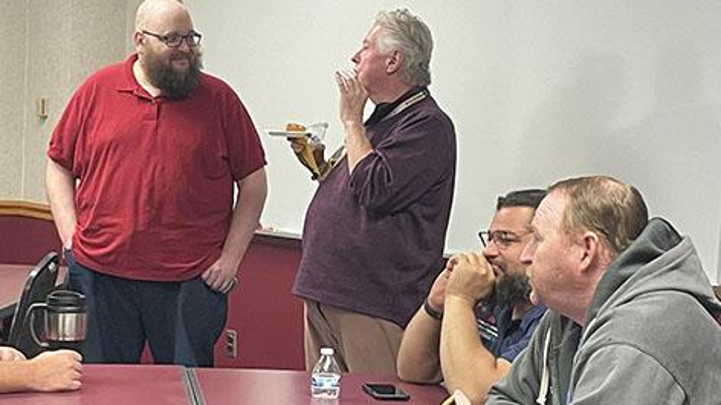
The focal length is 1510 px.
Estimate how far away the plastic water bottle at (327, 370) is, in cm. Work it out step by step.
Opposite edges: (327, 347), (325, 399)
Physical size parallel to the image plane ≈ 10.7 cm
Size in pixels = √((327 − 325)² + (399 − 347)²) = 52 px
Distance from the camera = focal length × physical size / size in pixels = 1510 × 10.7 / 52 = 310.7 cm
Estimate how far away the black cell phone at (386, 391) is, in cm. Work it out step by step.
Opposite edges: (364, 391), (408, 394)
Physical size parallel to the image plane ≈ 9.3 cm
Size in pixels = √((408 − 364)² + (394 − 391)²) = 44 px
Distance from the camera = focal length × physical size / size in pixels = 1510 × 9.3 / 44 = 319.2 cm
